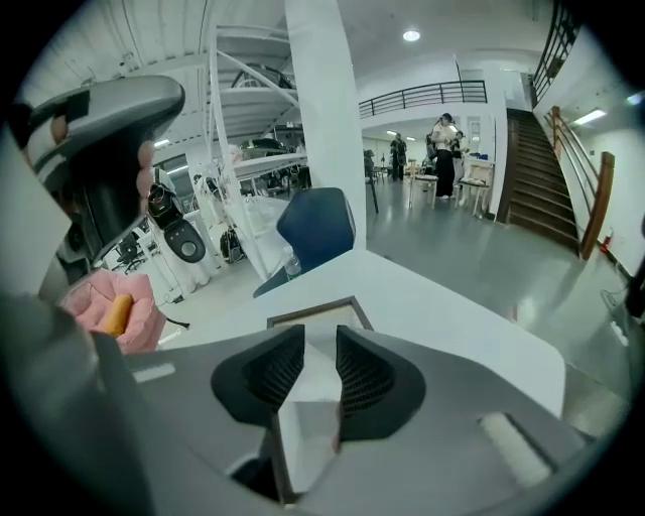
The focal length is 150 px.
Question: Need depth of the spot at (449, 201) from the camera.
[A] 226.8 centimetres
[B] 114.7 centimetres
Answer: A

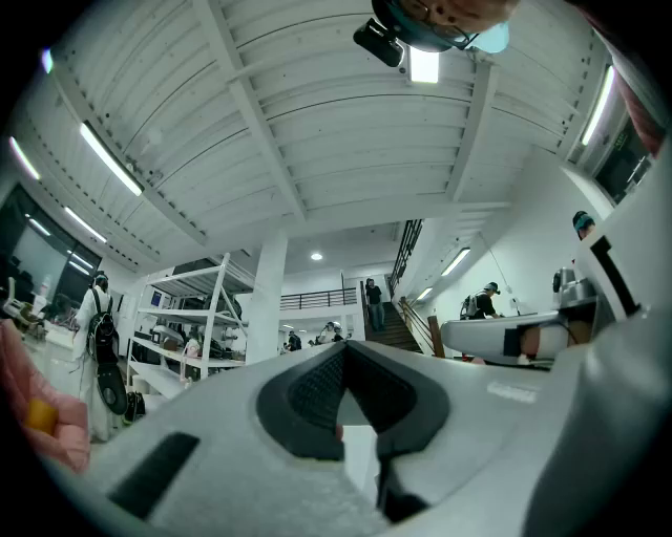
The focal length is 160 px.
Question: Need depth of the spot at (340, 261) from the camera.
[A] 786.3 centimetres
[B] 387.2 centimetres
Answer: A

